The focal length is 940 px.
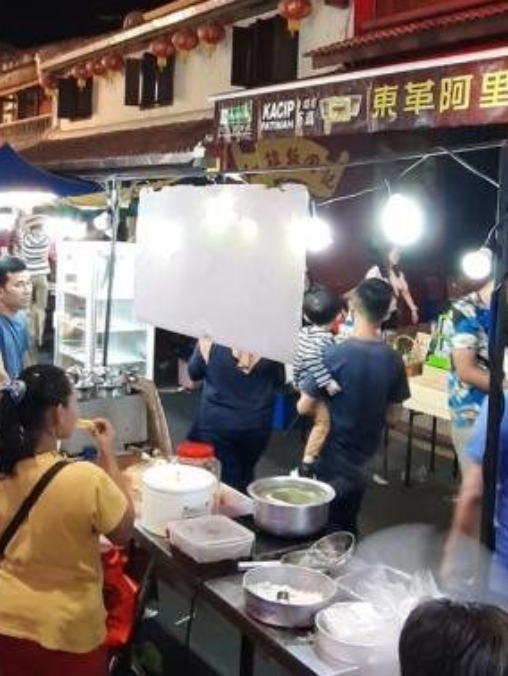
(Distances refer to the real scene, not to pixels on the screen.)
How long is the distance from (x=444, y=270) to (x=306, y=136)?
412cm

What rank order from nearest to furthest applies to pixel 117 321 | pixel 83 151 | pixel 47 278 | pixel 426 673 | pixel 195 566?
pixel 426 673
pixel 195 566
pixel 117 321
pixel 47 278
pixel 83 151

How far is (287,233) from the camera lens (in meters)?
4.82

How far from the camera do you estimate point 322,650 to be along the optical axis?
3.53m

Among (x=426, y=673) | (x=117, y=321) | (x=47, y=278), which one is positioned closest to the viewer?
(x=426, y=673)

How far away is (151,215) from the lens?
6.00 meters

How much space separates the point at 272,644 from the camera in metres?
3.67

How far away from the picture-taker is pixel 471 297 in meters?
8.60

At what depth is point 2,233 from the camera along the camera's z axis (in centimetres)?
1811

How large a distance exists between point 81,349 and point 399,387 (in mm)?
8216

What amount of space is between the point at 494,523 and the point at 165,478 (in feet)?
5.20

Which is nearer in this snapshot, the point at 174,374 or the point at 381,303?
the point at 381,303

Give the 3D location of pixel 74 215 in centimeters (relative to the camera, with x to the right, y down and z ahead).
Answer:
(-310, -213, 1596)

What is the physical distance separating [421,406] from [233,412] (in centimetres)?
362

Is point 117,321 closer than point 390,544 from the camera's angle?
No

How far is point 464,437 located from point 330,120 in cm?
570

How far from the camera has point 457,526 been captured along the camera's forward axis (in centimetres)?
469

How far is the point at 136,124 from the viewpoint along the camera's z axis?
2078 cm

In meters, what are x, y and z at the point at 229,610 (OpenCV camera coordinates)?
(-0.10, 1.08, 3.96)

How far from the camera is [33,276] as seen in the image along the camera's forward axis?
1514 centimetres

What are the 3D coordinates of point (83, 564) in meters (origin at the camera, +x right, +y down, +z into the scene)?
(-0.68, 0.88, 3.84)

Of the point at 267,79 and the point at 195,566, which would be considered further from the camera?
the point at 267,79

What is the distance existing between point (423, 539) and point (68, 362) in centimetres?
665
